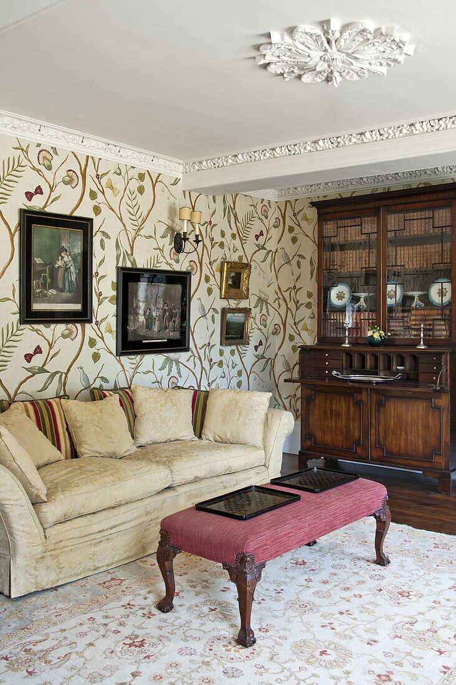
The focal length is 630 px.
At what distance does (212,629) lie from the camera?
114 inches

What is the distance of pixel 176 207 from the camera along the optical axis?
5758 mm

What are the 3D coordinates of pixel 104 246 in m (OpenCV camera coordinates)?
(-1.01, -0.79, 5.11)

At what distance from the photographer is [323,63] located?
3.38 meters

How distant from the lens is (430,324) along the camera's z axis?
565cm

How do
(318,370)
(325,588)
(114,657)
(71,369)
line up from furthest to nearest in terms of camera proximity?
1. (318,370)
2. (71,369)
3. (325,588)
4. (114,657)

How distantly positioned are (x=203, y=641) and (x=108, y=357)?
2815 millimetres

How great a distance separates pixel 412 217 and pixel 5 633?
184 inches

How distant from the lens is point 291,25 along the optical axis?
3012 millimetres

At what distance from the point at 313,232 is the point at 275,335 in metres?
1.22

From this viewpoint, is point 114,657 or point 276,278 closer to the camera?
point 114,657

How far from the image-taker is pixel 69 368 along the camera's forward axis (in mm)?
4867

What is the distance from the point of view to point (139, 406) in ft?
15.8

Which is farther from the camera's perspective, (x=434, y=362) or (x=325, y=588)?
(x=434, y=362)

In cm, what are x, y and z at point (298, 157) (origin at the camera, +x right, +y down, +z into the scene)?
(56, -148, 500)

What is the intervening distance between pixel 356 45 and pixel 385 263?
2.92m

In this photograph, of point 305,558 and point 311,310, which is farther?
point 311,310

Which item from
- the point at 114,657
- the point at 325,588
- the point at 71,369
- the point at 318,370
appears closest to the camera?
the point at 114,657

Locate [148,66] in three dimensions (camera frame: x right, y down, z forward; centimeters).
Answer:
(-44, -154, 349)

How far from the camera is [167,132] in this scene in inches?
187

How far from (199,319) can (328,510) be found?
10.1ft

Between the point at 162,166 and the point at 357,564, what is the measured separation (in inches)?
145

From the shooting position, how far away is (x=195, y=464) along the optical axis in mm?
4309
